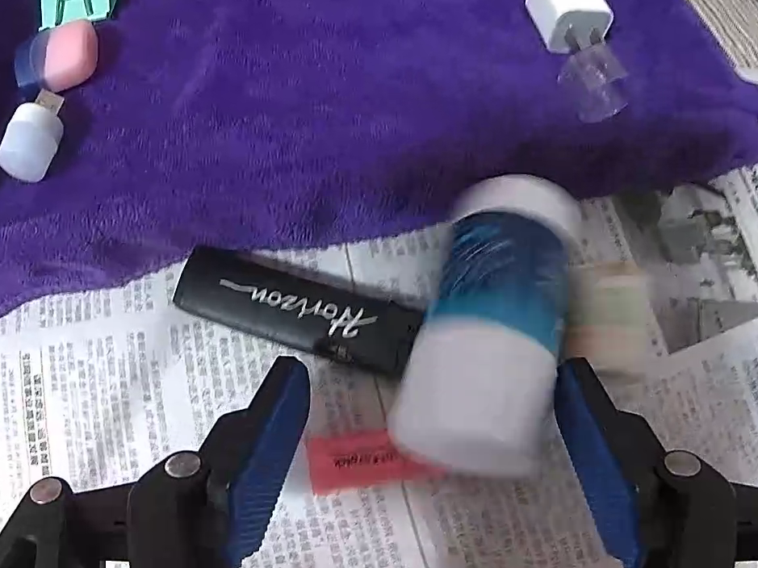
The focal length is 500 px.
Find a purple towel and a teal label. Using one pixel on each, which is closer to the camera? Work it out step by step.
Purple towel: at (316, 60), depth: about 18.0 cm
Teal label: at (504, 271), depth: about 11.4 cm
Depths: 11.4 < 18.0
Closer: teal label
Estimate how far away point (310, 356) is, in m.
0.141
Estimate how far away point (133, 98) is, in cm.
16.3
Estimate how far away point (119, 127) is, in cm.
15.7
